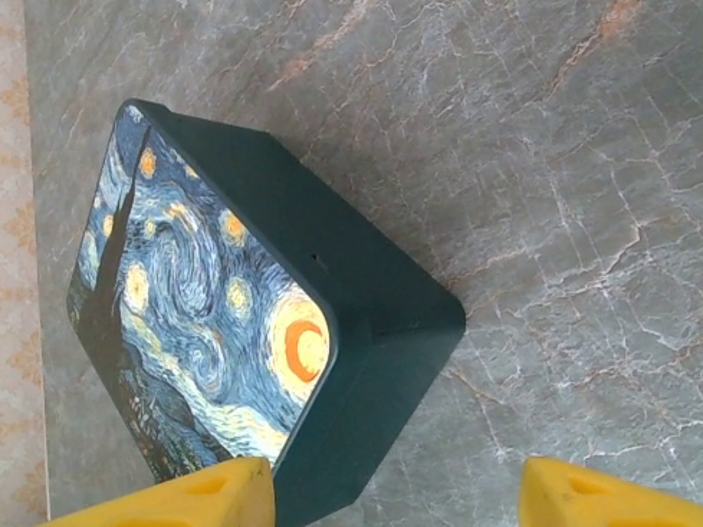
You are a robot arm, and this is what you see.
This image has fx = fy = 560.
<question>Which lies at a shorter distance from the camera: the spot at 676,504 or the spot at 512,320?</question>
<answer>the spot at 676,504</answer>
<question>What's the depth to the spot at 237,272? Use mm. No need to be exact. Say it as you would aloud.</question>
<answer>two hundred four millimetres</answer>
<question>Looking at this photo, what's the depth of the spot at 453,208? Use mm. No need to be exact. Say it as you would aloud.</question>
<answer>two hundred twenty-nine millimetres</answer>
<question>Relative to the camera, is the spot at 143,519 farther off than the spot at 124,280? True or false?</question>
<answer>false</answer>
